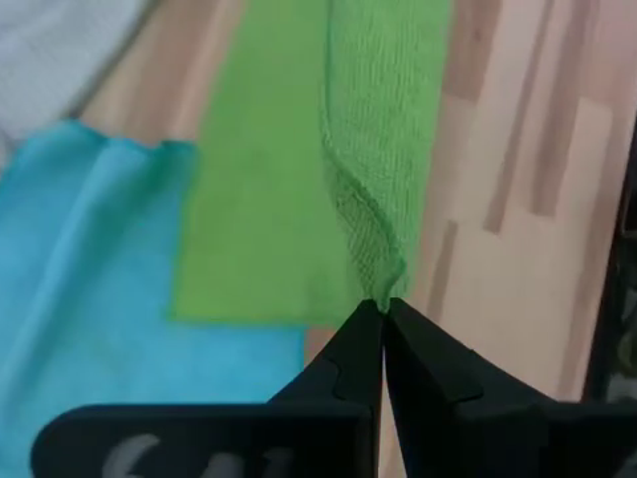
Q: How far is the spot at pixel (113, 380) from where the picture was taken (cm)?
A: 30
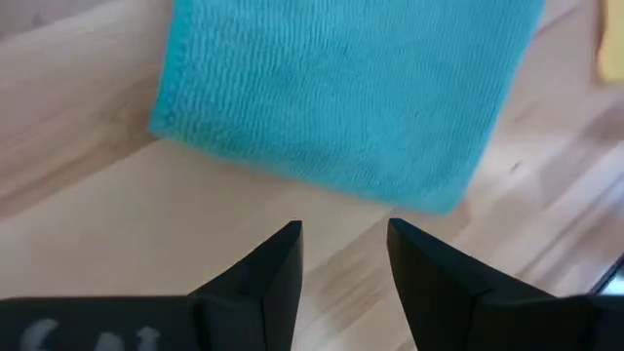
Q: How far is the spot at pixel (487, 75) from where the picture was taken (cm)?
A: 16
